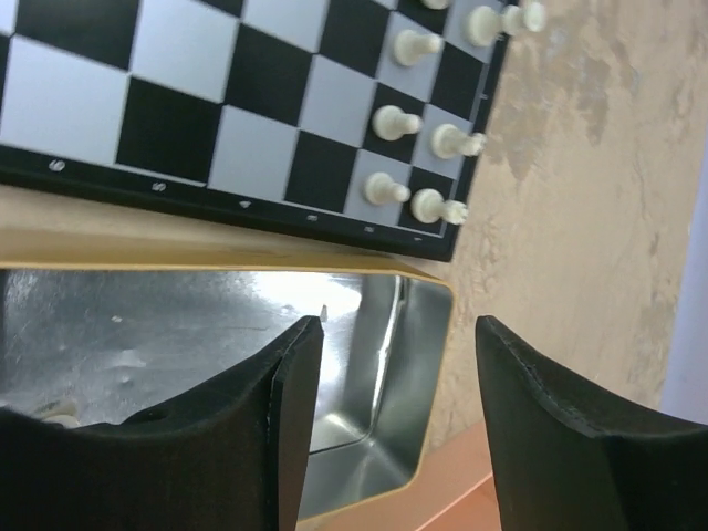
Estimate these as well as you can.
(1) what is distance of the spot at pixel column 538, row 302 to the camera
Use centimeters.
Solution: ~35.2 centimeters
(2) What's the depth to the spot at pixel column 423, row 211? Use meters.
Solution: ~0.246 meters
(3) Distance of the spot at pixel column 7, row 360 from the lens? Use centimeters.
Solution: ~18.9 centimeters
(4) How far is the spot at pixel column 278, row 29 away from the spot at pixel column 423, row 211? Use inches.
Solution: ~4.2 inches
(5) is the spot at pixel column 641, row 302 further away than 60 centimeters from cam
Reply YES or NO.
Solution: NO
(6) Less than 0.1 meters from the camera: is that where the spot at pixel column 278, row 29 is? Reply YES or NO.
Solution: NO
